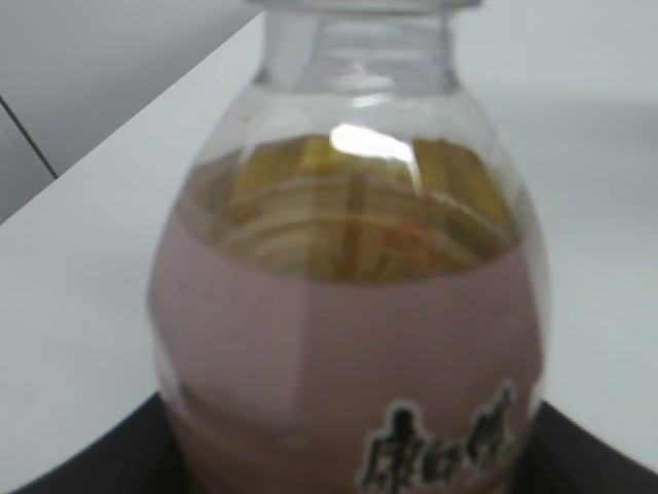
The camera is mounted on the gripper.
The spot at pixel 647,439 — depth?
Close to 8.2 inches.

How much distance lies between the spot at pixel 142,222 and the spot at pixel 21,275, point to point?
I get 3.3 inches.

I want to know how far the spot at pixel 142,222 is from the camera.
14.7 inches from the camera.

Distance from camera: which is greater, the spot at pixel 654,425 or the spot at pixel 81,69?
Looks like the spot at pixel 81,69.

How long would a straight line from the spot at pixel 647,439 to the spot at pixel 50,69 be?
Just about 21.8 inches.

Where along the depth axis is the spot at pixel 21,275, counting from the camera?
I'd estimate 13.7 inches.

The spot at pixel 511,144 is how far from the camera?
The camera is 14.6 inches from the spot at pixel 511,144.

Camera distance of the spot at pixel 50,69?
Close to 19.7 inches.

